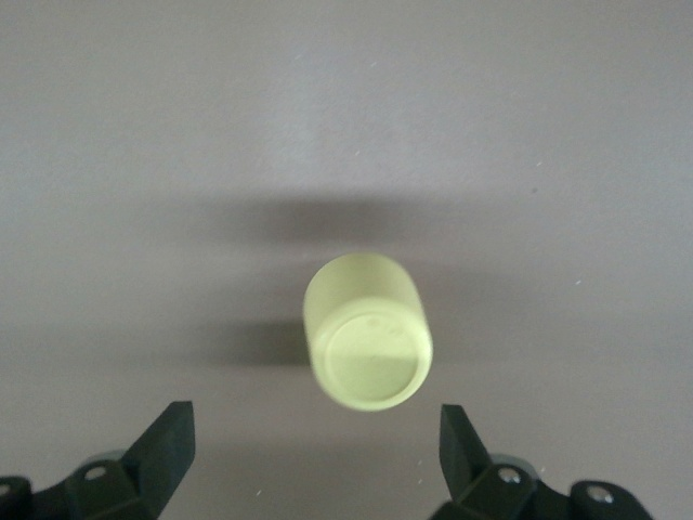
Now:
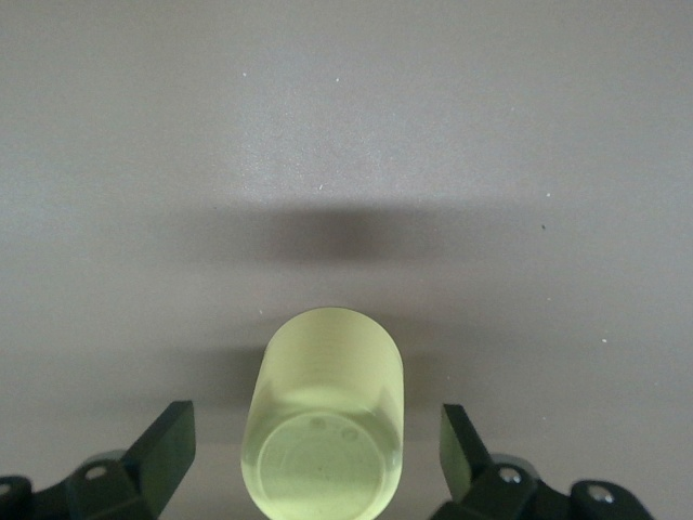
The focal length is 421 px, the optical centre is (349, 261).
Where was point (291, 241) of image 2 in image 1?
[332, 197]
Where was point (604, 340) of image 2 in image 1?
[579, 282]
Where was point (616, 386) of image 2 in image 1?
[587, 318]
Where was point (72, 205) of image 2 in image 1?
[148, 163]
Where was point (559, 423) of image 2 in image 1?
[541, 348]
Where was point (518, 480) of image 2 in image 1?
on the gripper
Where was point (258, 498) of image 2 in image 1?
[327, 379]
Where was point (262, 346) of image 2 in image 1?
[306, 283]
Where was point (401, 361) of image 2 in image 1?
[419, 296]
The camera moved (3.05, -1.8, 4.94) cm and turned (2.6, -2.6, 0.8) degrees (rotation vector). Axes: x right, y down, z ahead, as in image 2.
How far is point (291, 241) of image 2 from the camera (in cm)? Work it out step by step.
In image 1: (332, 197)
Lens distortion: small
Corrected for the turn = (332, 197) rotated by (-2.6, 2.6, -0.8) degrees = (350, 217)
Shift in x = 350 - 291 = 59 px
Pixels from centre = 350 - 349 = 1 px
Depth = (focal length × move right - pixels from centre × move ahead) / shift = (421 × 3.05 - 1 × 4.94) / 59 = (1284.05 - 4.94) / 59 = 1279.11 / 59 = 21.7 cm
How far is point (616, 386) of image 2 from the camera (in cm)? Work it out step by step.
In image 1: (587, 318)
Lens distortion: small
Corrected for the turn = (587, 318) rotated by (-2.6, 2.6, -0.8) degrees = (616, 336)
Shift in y = 336 - 386 = -50 px
Pixels from centre = 336 - 261 = 75 px
Depth = (focal length × move down - pixels from centre × move ahead) / shift = (421 × (-1.8) - 75 × 4.94) / (-50) = (-757.8 - 370.5) / (-50) = -1128.3 / (-50) = 22.6 cm
